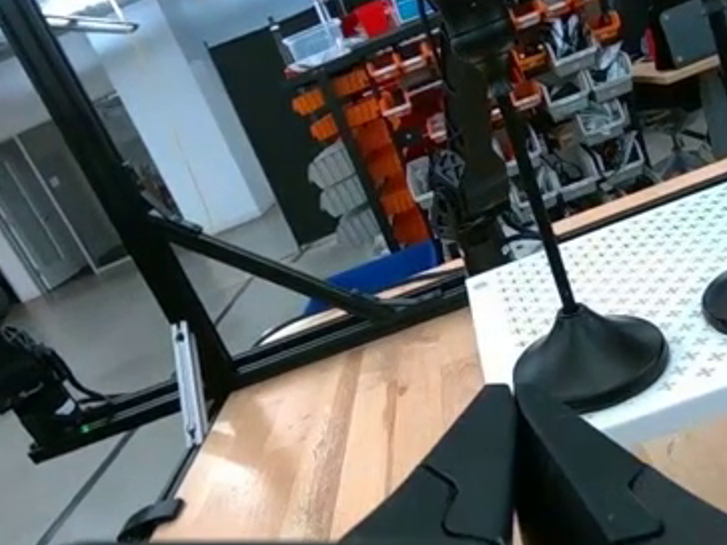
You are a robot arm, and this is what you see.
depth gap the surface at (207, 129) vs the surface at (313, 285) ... 4.44 meters
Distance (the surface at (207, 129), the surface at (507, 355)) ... 5.18 meters
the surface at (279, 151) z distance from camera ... 4.78 meters
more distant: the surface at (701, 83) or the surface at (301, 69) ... the surface at (301, 69)
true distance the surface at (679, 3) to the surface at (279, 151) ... 3.20 meters
